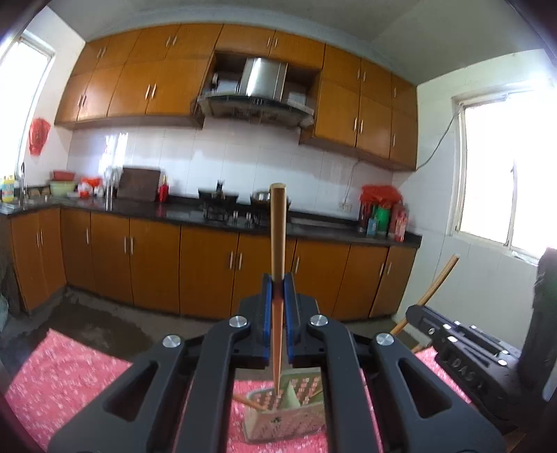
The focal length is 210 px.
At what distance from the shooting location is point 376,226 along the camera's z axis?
1851 millimetres

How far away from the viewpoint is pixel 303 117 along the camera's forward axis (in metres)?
1.47

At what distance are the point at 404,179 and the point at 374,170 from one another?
0.35 meters

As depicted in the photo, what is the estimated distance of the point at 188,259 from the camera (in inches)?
51.36

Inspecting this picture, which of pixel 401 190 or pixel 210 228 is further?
pixel 401 190

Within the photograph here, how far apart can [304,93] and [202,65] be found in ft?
3.30

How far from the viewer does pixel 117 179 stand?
5.005ft

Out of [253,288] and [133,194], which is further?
[133,194]

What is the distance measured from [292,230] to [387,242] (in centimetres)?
80.1

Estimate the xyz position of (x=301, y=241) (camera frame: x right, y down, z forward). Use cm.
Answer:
(16.2, 9.5, 142.2)

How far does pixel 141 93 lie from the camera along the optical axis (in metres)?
1.19

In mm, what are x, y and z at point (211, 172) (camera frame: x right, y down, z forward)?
(-579, -484, 1777)

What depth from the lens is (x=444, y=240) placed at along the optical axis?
53.59 inches

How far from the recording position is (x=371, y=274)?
158.5 cm

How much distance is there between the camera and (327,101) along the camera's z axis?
1.47 metres

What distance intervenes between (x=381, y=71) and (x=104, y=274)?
3.00m

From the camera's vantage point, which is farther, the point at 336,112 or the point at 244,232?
the point at 336,112

